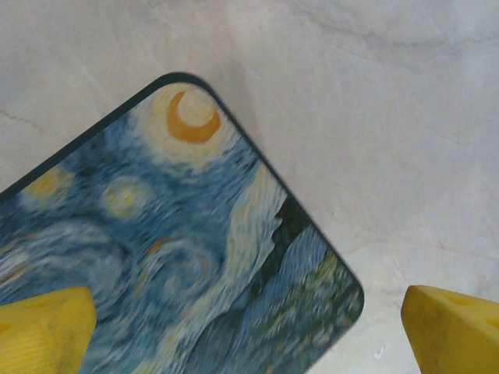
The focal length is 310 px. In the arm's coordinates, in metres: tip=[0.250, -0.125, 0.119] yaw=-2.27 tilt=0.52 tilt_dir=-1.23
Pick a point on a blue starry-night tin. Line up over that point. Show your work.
Blue starry-night tin: at (195, 257)
Going straight down, the gripper lands at: (224, 274)
Error right in the picture ≈ -0.012 m
Error up in the picture ≈ 0.008 m
Picture right, in the arm's axes = (cos(yaw), sin(yaw)) = (cos(-2.27), sin(-2.27)) = (-0.644, -0.765)
Picture up, in the arm's axes = (-sin(yaw), cos(yaw)) = (0.765, -0.644)
Move = error right × picture right + error up × picture up = -0.012 × (-0.644, -0.765) + 0.008 × (0.765, -0.644) = (0.014, 0.004) m
Goal = tip + move = (0.250, -0.125) + (0.014, 0.004) = (0.264, -0.121) m
Length of the move = √(0.014² + 0.004²) = 0.015 m
Lined up before moving (within 0.02 m)? 0.015 < 0.02, so yes
